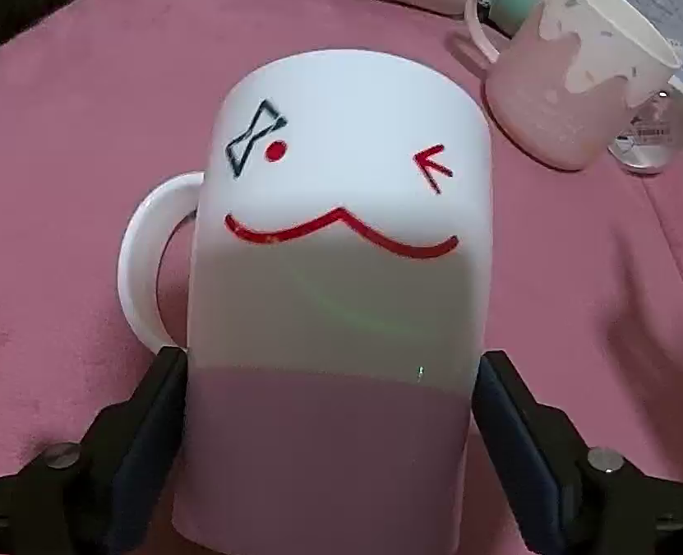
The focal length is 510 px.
Is it the winking-face mug at (340, 300) or the spot at pixel (341, 34) that's farther from the camera?

Looks like the spot at pixel (341, 34).

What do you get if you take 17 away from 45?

Taking 17 away from 45 leaves 28.

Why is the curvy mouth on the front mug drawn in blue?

The curvy mouth is actually drawn in red, not blue.

40 millimetres: is the spot at pixel (388, 521) farther than that from the camera?

Yep

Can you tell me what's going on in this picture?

A gripper's two dark jaws are on either side of a mug with a simple face drawn on it, with another mug and a few other items behind it on a pink surface.

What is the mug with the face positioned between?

The gripper's two jaws.

